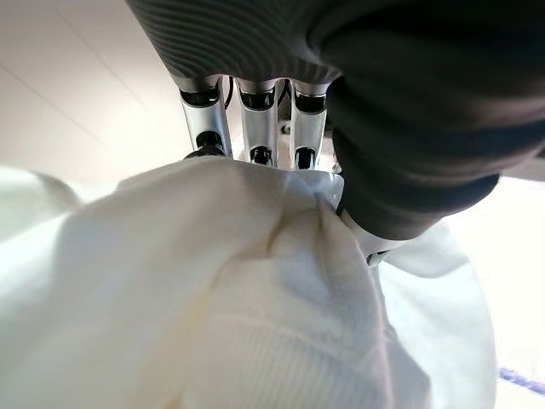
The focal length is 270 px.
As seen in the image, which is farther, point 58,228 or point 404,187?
point 58,228

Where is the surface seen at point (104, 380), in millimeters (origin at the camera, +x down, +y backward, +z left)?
(45, -74, 48)

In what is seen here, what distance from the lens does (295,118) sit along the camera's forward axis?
148 millimetres

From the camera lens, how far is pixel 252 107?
140 millimetres

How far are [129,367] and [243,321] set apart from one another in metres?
0.035

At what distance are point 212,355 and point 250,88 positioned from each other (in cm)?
11.3

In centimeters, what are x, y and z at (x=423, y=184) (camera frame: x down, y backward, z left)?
(-0.8, -6.1, -3.3)

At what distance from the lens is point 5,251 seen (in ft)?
0.299

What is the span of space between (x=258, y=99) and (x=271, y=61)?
0.221ft

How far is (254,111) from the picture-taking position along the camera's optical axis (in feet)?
0.460

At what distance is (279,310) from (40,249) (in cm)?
8.4

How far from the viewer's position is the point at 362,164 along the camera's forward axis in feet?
0.220

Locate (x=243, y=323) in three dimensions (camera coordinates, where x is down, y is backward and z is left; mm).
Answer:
(29, -75, 10)

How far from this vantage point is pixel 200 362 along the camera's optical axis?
76 mm

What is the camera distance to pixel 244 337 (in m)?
0.074

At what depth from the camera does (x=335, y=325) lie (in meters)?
0.075

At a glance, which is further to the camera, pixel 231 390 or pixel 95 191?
pixel 95 191

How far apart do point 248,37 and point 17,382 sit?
109 millimetres

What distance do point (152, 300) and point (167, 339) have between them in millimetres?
13

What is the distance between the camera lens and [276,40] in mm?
61
